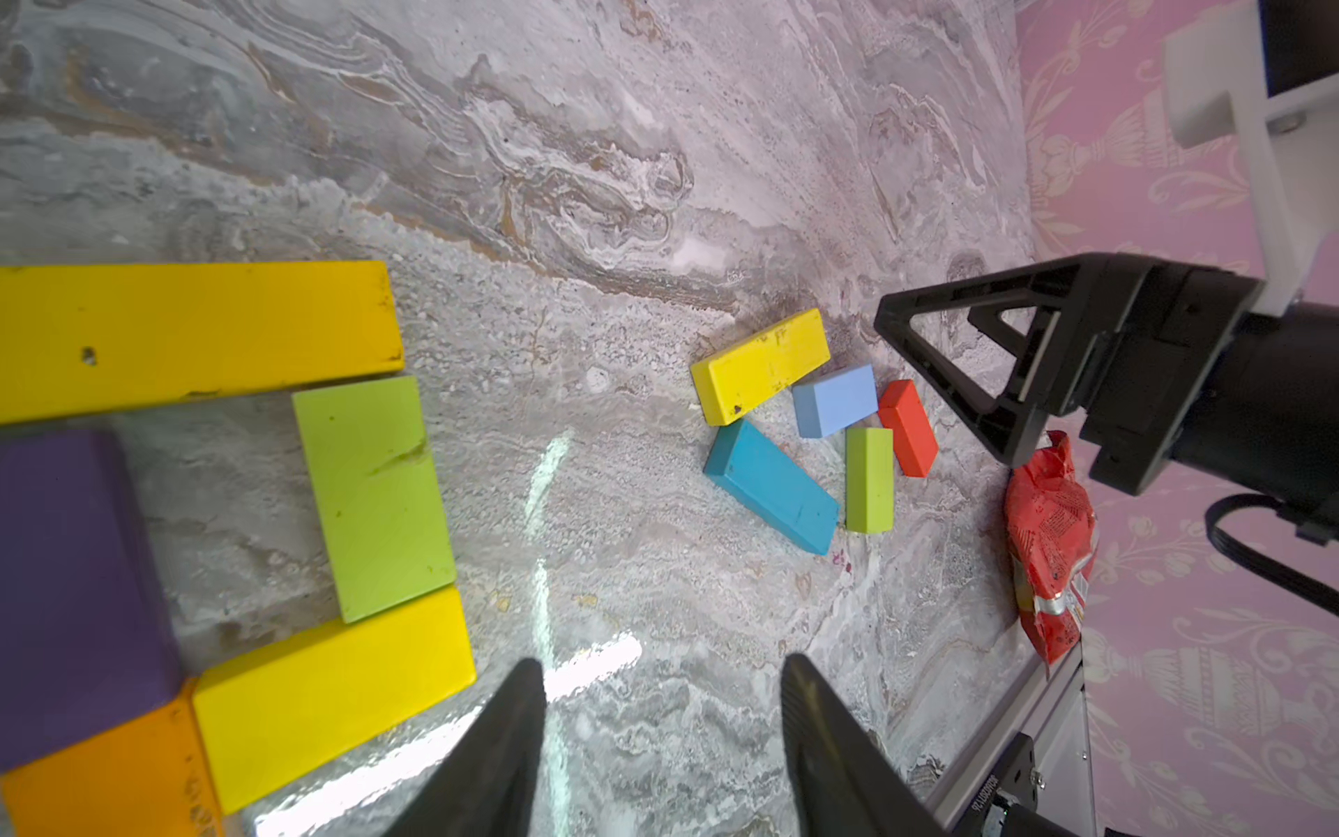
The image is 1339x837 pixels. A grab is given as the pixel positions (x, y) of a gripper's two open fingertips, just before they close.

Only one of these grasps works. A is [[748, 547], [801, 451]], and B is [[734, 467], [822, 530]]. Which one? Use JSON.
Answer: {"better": "A", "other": "finger_hits_object"}

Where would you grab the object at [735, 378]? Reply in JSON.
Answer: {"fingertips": [[767, 413], [781, 573]]}

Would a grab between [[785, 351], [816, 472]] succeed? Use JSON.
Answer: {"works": false, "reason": "blocked"}

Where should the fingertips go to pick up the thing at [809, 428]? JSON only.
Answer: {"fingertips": [[820, 458], [854, 349]]}

